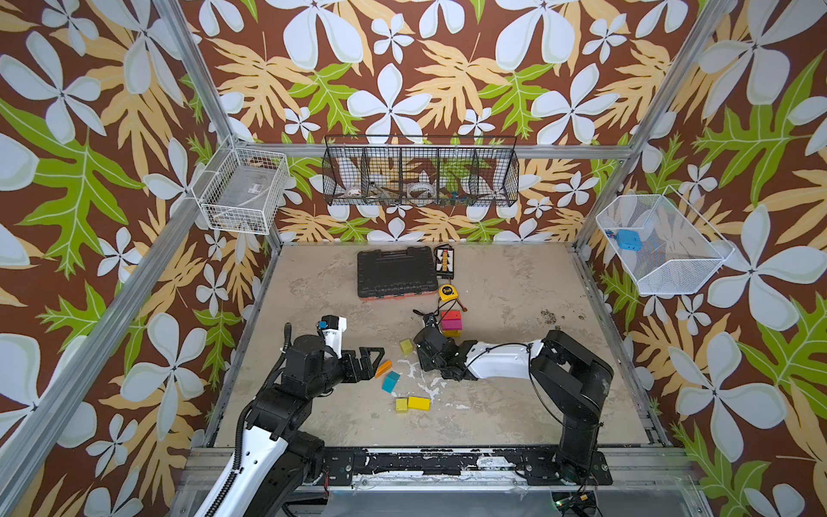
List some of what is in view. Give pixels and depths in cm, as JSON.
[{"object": "yellow rectangular block", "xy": [422, 403], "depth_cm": 84.4}, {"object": "lime small cube", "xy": [402, 404], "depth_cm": 83.1}, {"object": "orange bar block", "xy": [384, 367], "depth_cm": 89.1}, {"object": "black tool case", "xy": [410, 273], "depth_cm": 109.2}, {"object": "small black bit holder", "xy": [444, 254], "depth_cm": 117.7}, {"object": "teal block", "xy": [391, 380], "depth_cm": 87.1}]
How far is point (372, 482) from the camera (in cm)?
74.7
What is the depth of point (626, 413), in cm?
84.7
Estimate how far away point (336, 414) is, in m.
0.84
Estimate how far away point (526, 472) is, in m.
0.75
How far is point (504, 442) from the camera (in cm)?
79.9
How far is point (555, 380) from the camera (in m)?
0.48
